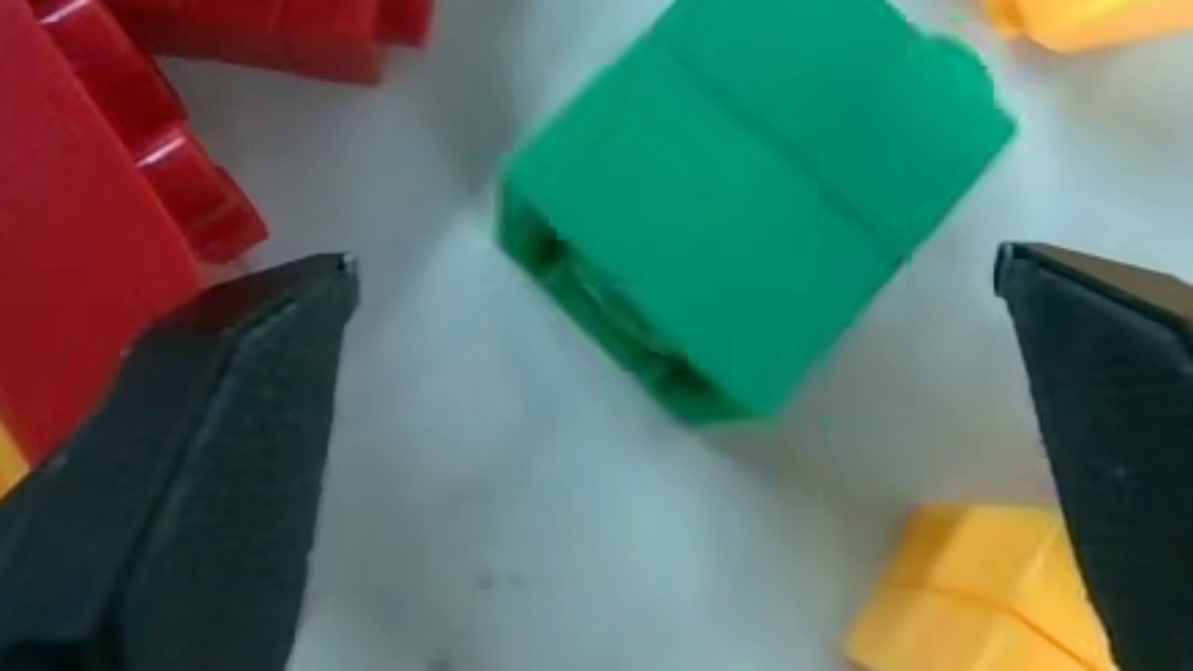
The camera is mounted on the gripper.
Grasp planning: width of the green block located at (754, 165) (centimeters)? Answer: Approximately 4.5 centimeters.
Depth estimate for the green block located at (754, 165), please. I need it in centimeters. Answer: 10.2 centimeters or so.
